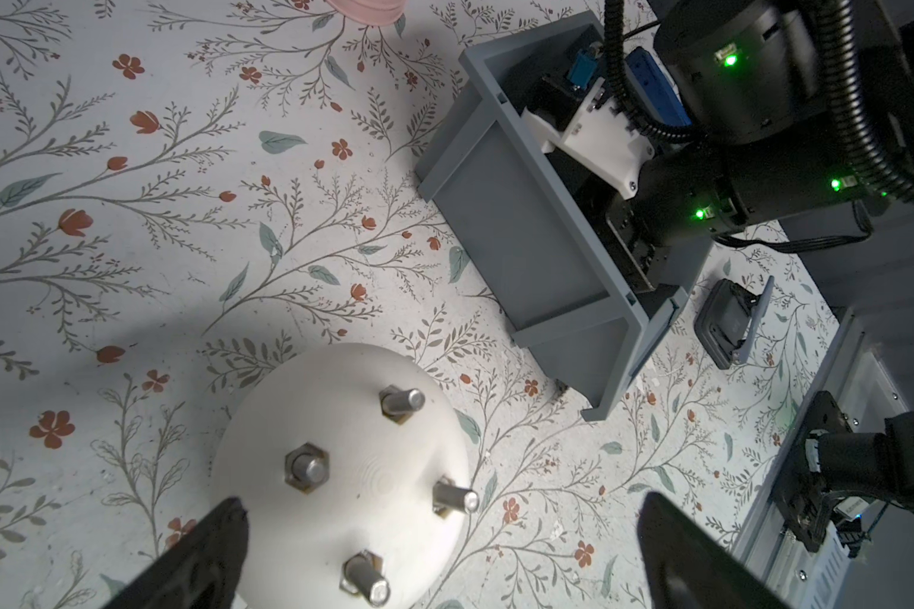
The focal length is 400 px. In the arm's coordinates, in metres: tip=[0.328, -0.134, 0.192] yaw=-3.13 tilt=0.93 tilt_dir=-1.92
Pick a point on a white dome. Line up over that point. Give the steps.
White dome: at (274, 428)
Going straight down, the gripper lands at: (368, 498)
Error right in the picture ~ -0.033 m
Error up in the picture ~ 0.022 m
Picture right, in the arm's axes = (cos(yaw), sin(yaw)) = (cos(-3.13), sin(-3.13)) = (-1.000, -0.012)
Picture up, in the arm's axes = (-sin(yaw), cos(yaw)) = (0.012, -1.000)
Move = error right * picture right + error up * picture up = -0.033 * (-1.000, -0.012) + 0.022 * (0.012, -1.000) = (0.033, -0.022) m
Goal = tip + move = (0.328, -0.134) + (0.033, -0.022) = (0.361, -0.156) m
Distance to move = sqrt(0.033**2 + (-0.022)**2) = 0.040 m
Lined up already (within 0.02 m)? 0.040 >= 0.02, so no
